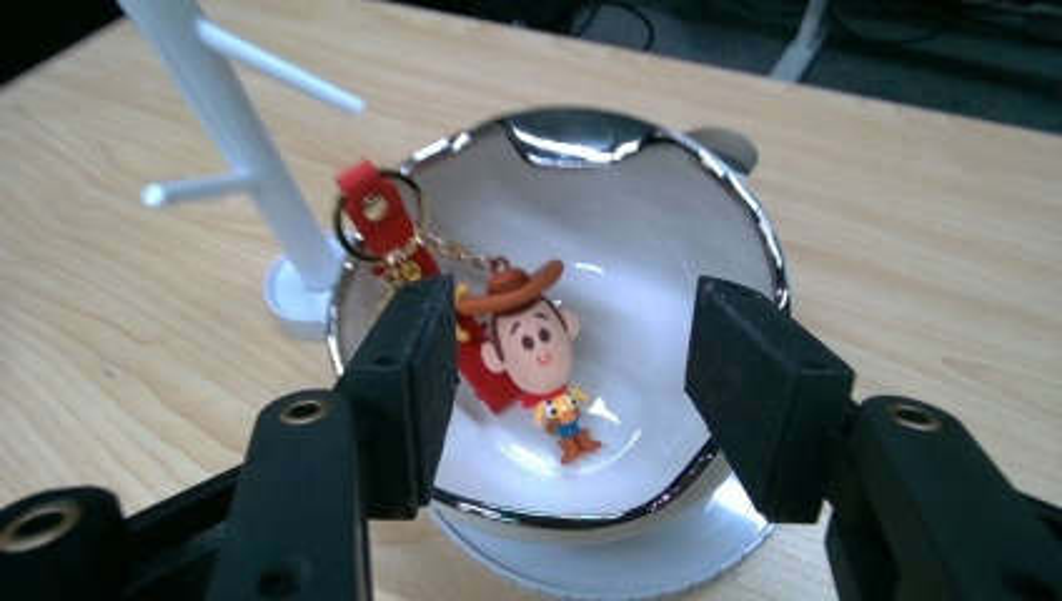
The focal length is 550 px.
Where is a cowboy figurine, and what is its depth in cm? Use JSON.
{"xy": [529, 351], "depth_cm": 18.5}
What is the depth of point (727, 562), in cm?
17.9
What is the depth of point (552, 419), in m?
0.19
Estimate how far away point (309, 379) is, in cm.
25.2
